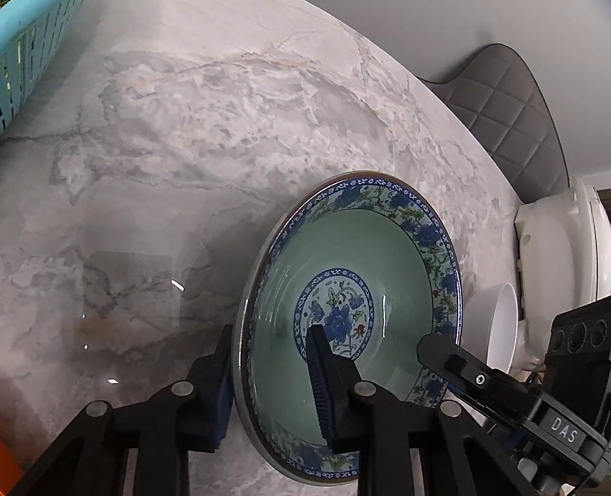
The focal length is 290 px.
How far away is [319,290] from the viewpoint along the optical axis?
0.496 ft

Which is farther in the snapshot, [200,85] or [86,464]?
[200,85]

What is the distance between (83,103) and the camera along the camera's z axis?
8.4 cm

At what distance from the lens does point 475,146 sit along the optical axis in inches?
11.86

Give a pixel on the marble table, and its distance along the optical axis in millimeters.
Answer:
(188, 149), 111 millimeters

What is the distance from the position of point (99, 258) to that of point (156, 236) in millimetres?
25

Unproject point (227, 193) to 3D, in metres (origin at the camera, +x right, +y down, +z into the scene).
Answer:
(-0.033, -0.024, 0.120)

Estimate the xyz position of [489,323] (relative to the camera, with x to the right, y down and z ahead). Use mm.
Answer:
(161, 62, 206)

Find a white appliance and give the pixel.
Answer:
(561, 279)

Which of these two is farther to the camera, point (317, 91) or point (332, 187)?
point (317, 91)

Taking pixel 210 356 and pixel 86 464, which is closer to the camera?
pixel 86 464

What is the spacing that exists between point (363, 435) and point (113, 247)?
105 mm

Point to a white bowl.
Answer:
(496, 330)

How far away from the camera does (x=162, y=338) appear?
0.325 feet

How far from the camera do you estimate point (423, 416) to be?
6.8 centimetres

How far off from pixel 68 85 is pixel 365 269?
0.601ft

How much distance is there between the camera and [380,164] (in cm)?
18.0

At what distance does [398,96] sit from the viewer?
207mm

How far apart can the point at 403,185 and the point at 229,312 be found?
0.099m

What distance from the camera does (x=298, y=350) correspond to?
0.138 meters
